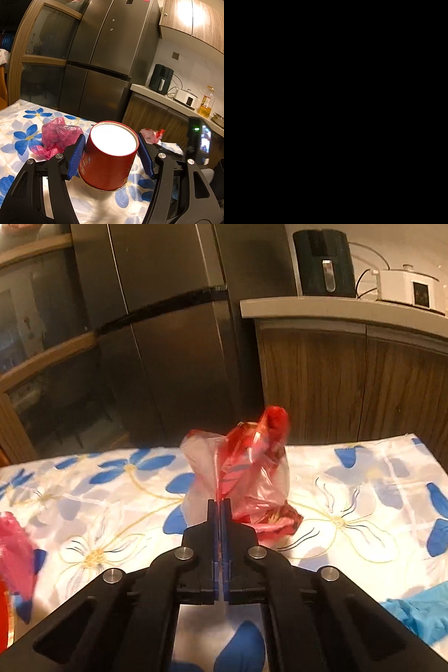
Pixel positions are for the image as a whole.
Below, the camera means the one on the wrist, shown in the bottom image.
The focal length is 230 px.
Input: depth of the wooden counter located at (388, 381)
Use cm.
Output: approximately 46.0 cm
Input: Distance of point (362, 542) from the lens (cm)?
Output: approximately 14.4 cm
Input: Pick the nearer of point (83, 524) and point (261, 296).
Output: point (83, 524)
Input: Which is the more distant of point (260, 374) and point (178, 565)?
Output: point (260, 374)
